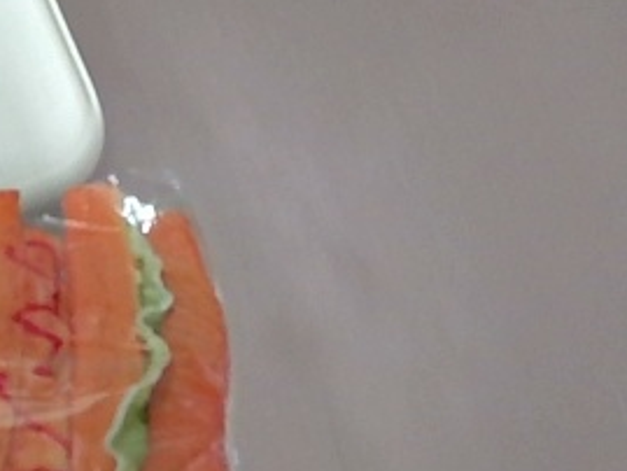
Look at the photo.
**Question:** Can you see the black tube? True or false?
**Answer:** False

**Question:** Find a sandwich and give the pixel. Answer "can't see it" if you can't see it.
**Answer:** <78, 465>

